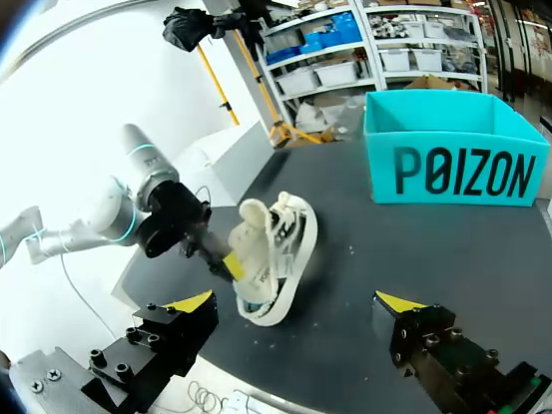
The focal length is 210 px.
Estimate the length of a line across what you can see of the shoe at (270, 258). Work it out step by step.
Actual size ~ 12.6 cm
Opposite edges: (228, 243), (302, 270)
Size in pixels = sqrt((302 - 228)**2 + (270 - 243)**2) = 79 px
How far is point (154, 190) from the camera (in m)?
0.272
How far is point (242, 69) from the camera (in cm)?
180.9
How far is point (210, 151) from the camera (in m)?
0.851
